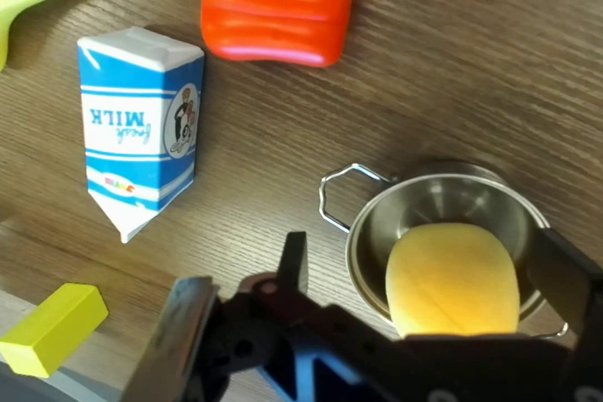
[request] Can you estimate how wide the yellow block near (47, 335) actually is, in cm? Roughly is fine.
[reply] Something like 4 cm.
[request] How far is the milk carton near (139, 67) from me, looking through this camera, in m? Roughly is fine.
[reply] Close to 0.17 m.
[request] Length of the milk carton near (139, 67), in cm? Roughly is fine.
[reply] Estimated 9 cm.
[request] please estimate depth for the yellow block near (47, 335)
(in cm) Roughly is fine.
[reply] Estimated at 27 cm.
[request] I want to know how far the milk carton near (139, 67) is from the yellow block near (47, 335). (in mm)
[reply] Somewhere around 210 mm.
